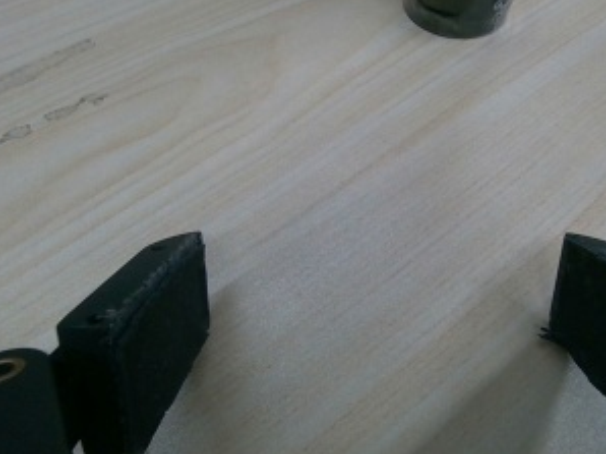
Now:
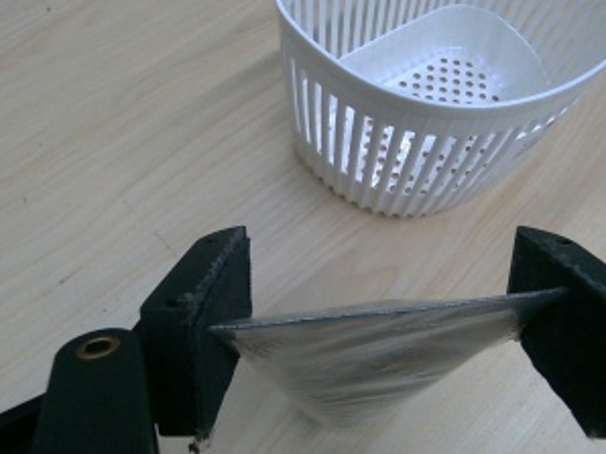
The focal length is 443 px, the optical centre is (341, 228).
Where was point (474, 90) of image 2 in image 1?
out of view
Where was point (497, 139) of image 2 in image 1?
out of view
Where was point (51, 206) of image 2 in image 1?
out of view
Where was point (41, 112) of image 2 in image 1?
out of view
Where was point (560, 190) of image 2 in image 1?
out of view
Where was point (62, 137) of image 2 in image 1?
out of view
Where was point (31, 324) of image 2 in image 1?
out of view
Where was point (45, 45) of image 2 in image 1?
out of view
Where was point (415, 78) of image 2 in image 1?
out of view
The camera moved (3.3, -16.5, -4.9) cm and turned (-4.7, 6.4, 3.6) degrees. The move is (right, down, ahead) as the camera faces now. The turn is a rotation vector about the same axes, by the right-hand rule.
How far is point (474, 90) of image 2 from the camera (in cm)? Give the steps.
Same point in image 1: out of view, so can't triangulate
Depth by eye ≈ 27.9 cm
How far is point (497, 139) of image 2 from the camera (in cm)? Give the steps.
Same point in image 1: out of view, so can't triangulate
Depth by eye ≈ 17.2 cm
